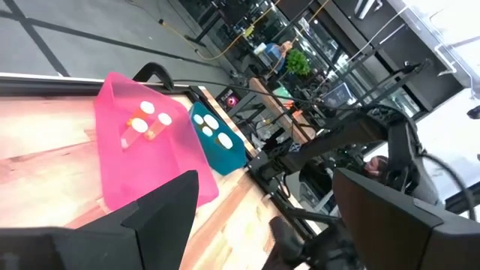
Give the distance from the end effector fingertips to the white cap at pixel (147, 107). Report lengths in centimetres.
42 cm
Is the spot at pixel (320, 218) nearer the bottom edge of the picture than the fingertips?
yes
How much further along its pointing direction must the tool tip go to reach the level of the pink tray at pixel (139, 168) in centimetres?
30 cm
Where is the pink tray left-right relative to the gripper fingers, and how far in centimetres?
20 cm to the left
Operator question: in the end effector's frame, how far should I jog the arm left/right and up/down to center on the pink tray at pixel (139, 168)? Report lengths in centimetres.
20 cm to the left; 15 cm down
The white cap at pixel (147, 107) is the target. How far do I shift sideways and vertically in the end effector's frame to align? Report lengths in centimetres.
20 cm to the left; 5 cm down
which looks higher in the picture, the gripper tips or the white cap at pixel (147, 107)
the white cap at pixel (147, 107)
